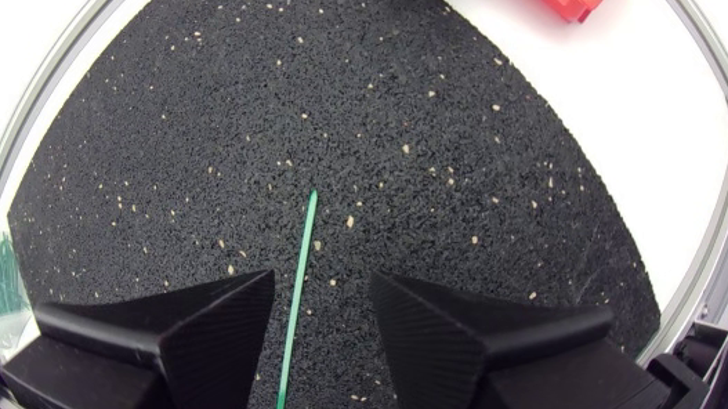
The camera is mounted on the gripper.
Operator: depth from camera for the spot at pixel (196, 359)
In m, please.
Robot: roughly 0.060 m
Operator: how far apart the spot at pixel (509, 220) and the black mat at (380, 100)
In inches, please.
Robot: roughly 4.6 in
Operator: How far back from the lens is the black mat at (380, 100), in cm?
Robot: roughly 20.4 cm
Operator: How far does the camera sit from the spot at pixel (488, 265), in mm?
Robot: roughly 191 mm
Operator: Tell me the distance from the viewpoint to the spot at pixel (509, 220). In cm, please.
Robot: roughly 19.2 cm
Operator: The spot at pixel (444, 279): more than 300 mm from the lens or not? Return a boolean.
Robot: false
